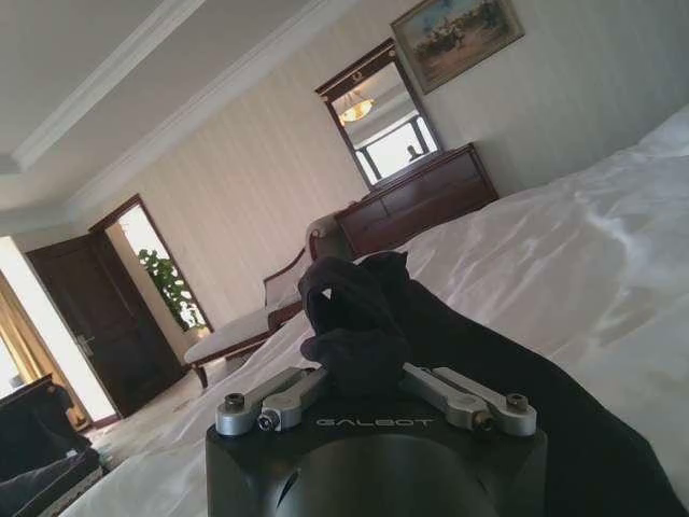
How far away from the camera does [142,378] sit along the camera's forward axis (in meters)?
4.475

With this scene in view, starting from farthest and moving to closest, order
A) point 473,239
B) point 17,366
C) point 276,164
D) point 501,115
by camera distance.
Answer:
point 17,366, point 276,164, point 501,115, point 473,239

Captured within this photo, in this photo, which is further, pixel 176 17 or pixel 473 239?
pixel 176 17

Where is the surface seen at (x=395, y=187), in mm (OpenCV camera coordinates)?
(412, -543, 3081)

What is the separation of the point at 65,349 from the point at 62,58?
9.169ft

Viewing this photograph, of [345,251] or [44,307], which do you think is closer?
[345,251]

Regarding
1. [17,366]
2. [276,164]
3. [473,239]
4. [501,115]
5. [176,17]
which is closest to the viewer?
[473,239]

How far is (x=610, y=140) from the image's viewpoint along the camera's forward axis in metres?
2.945

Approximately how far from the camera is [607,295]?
1.604 feet

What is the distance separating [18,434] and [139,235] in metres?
2.466

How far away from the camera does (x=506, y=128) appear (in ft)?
10.336

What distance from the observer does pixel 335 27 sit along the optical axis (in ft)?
11.034

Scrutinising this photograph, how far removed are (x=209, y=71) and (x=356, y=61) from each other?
124.4 centimetres

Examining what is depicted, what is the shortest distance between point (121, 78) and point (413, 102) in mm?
2150

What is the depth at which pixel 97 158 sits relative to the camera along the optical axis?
401.2 centimetres

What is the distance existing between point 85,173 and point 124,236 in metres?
0.815

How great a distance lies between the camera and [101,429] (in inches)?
165.04

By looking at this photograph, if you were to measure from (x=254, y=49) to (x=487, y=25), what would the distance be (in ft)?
6.050

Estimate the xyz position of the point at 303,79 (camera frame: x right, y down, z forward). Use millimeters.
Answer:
(-305, -1550, 3552)

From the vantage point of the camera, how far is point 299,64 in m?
3.526

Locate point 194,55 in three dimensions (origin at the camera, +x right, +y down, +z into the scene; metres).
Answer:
(-1.099, -1.572, 3.177)

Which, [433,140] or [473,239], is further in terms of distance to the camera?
[433,140]

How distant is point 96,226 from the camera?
4.679 metres
